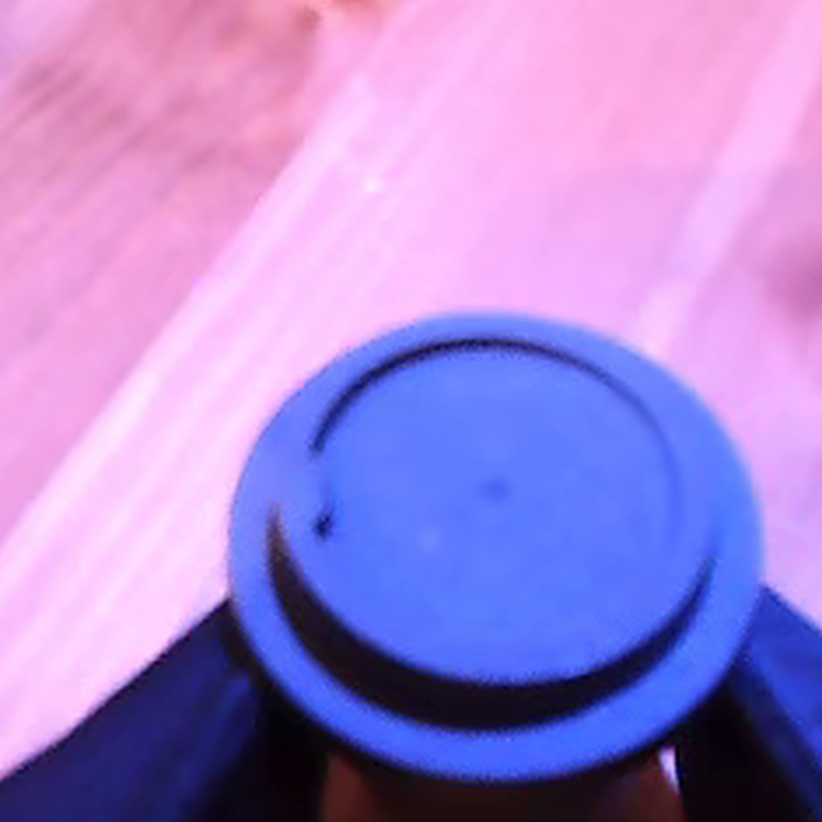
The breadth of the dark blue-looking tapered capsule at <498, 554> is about 3.4 cm.
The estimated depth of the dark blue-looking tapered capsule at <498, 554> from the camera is 9.8 cm.
